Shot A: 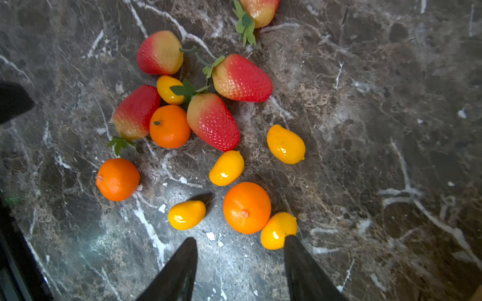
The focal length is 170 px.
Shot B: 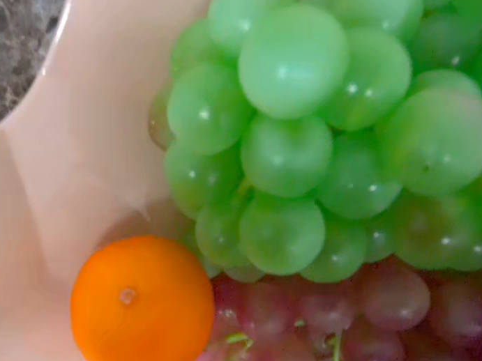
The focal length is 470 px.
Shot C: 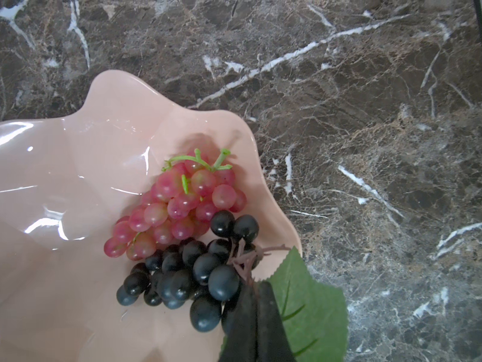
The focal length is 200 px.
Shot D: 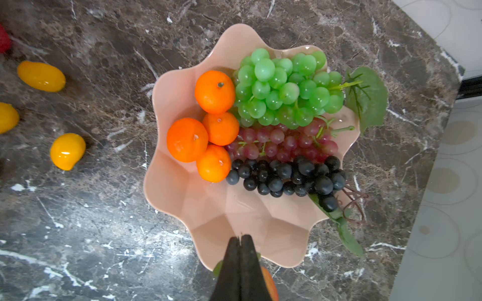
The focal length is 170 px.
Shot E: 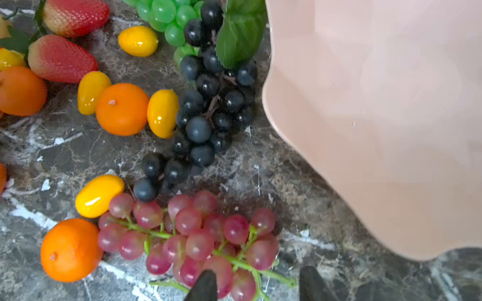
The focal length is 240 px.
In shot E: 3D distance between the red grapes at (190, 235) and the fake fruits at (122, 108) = 11.2cm
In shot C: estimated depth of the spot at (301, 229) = 20.8cm
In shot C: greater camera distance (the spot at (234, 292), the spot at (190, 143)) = the spot at (190, 143)
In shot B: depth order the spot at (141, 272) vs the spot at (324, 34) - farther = the spot at (141, 272)
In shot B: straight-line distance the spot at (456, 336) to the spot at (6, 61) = 17.3cm
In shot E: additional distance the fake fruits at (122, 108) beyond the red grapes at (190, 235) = 3.8cm
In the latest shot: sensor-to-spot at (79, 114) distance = 24.6cm
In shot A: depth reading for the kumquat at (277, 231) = 14.8cm
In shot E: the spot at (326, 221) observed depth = 19.0cm
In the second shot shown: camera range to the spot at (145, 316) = 12.6cm
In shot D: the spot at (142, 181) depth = 21.7cm
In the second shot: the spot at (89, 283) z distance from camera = 12.9cm
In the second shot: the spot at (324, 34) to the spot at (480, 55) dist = 5.1cm
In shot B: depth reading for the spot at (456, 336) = 15.0cm
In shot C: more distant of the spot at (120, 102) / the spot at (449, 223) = the spot at (449, 223)
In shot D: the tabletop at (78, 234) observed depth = 20.3cm
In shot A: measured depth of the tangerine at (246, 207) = 14.4cm
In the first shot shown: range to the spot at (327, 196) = 16.1cm
